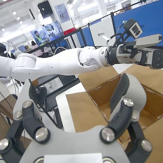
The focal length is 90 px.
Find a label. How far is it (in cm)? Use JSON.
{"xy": [74, 160], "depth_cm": 5.1}
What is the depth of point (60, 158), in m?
0.05
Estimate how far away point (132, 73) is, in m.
0.48
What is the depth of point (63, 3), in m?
3.42
